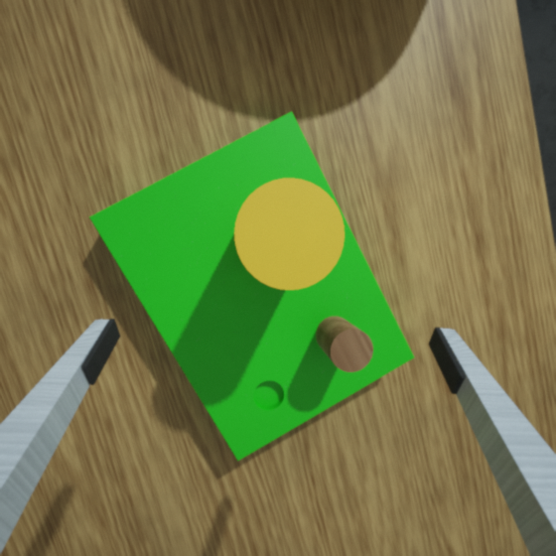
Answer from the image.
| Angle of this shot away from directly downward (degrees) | 8 |
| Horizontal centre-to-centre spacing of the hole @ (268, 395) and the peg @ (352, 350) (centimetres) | 5.1 |
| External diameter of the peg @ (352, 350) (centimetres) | 2.2 |
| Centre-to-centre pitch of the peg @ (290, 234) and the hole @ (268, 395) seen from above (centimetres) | 8.9 |
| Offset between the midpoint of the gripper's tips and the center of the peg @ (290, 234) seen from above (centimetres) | 3.0 |
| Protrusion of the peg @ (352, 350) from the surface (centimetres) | 3.2 |
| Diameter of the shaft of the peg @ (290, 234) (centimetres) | 4.0 |
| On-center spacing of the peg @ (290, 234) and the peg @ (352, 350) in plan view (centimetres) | 6.5 |
